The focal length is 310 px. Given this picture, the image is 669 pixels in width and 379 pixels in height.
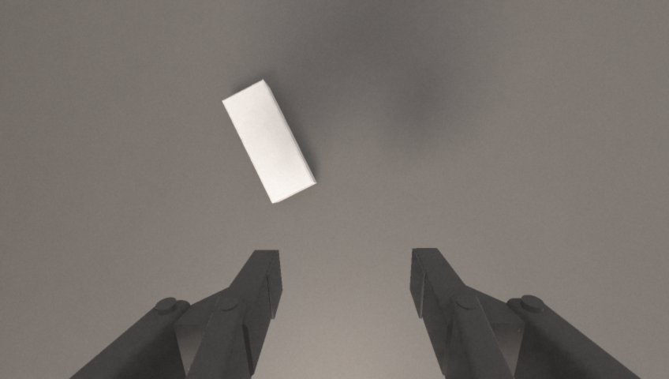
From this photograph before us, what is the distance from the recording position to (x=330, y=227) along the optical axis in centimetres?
17.7

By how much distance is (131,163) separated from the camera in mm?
182

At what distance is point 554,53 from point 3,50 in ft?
1.052

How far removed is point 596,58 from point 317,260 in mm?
191

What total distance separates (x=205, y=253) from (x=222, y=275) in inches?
0.63

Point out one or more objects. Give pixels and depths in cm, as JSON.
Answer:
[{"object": "block", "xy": [269, 141], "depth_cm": 16.3}]

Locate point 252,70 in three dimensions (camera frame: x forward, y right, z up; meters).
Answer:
(0.179, -0.047, 0.069)

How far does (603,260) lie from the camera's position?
17.0 centimetres

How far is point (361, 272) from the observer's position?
6.94 inches

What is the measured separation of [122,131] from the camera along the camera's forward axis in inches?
7.19

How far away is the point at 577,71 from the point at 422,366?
185 mm

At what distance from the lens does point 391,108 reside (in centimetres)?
17.5

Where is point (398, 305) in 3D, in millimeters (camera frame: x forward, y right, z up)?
(175, 36, -66)

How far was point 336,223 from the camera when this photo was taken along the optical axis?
6.96 inches

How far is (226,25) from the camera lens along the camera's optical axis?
0.180 meters
